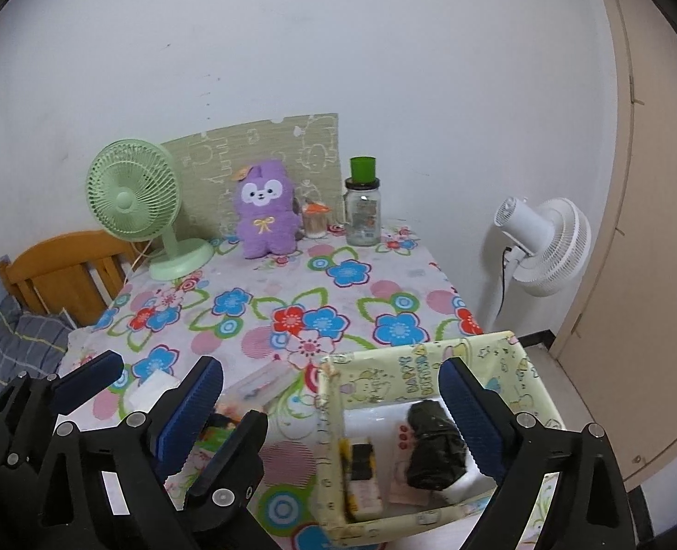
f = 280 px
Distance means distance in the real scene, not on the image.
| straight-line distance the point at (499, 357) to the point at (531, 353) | 125 centimeters |
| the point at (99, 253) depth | 63 centimeters |
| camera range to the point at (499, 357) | 25 centimeters |
